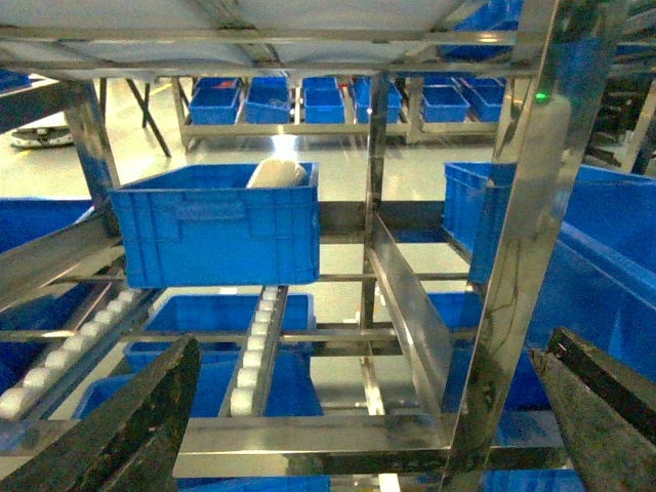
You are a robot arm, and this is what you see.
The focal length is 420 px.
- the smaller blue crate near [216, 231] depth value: 63.9 cm
